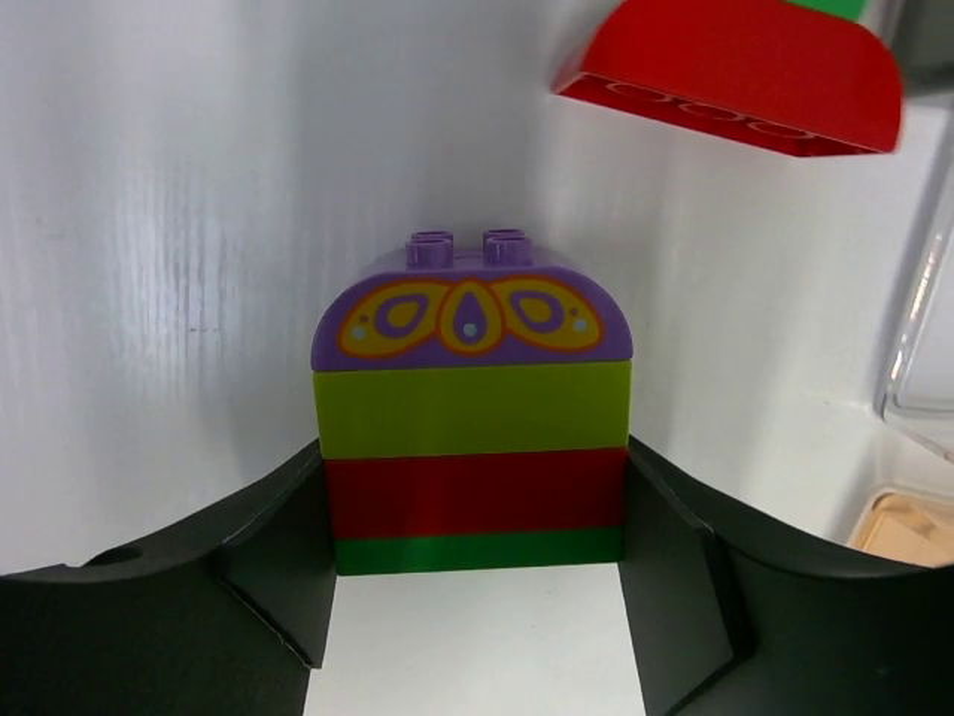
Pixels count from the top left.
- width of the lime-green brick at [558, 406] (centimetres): 1.7
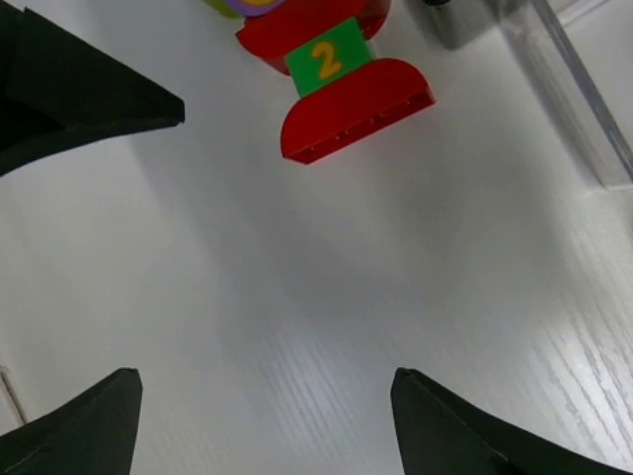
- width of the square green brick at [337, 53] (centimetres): 1.9
